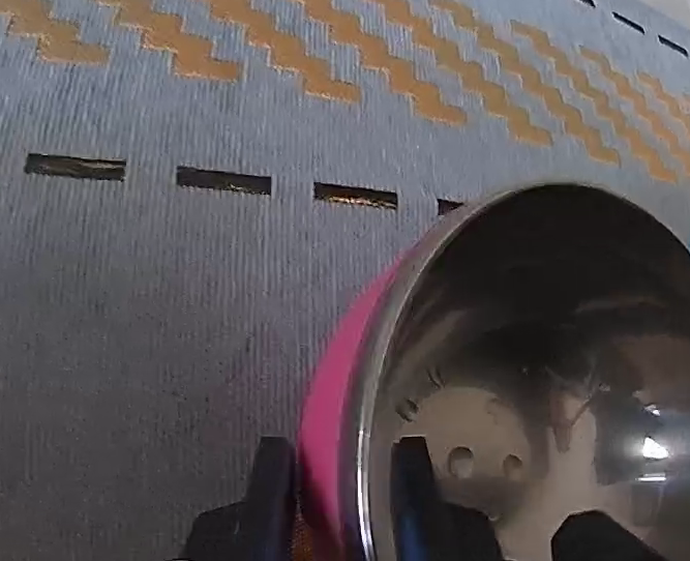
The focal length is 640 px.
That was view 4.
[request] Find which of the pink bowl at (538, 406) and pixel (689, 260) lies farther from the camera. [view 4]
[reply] The pink bowl at (538, 406)
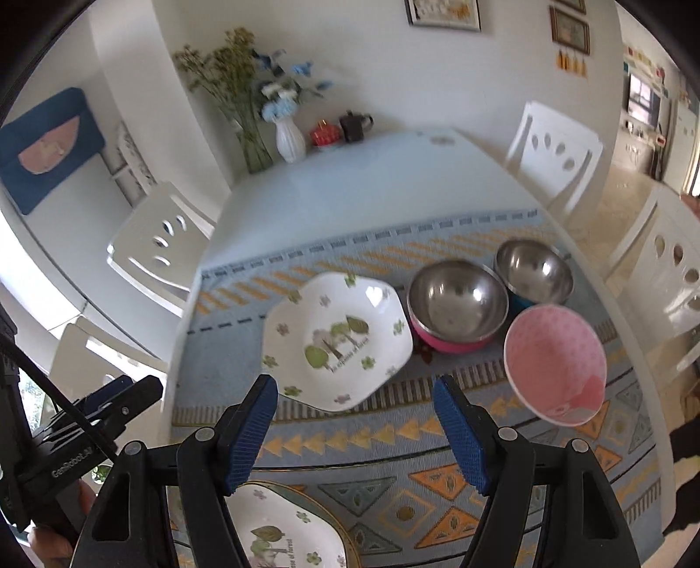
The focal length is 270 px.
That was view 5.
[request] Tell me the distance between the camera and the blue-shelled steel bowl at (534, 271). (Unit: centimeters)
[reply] Approx. 31.1 cm
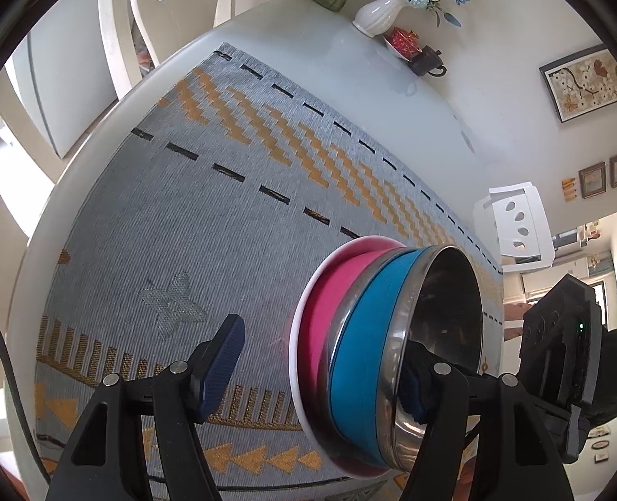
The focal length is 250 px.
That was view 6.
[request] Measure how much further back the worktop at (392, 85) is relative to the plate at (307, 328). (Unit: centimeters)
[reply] Approx. 29.8 cm
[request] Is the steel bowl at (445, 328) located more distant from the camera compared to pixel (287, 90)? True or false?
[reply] False
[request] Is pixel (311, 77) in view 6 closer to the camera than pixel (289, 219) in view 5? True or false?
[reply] True
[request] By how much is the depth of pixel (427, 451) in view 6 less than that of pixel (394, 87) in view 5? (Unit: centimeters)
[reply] 63.0 cm
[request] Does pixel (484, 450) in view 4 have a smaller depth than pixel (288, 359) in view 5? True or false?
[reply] True
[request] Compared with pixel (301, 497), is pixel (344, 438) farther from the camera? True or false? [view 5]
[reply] True
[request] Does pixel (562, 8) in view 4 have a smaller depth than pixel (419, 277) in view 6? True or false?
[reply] False
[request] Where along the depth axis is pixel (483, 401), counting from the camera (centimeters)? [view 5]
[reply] Approx. 27.3 cm
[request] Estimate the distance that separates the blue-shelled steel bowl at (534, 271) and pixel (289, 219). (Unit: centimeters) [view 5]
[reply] Approx. 48.2 cm
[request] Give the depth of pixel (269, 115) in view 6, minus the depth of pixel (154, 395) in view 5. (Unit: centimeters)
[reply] 6.5 cm
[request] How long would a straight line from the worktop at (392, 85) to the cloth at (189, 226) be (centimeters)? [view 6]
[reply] Approx. 47.6 cm
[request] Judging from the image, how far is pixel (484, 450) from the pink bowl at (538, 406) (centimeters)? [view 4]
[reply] Approx. 2.0 cm
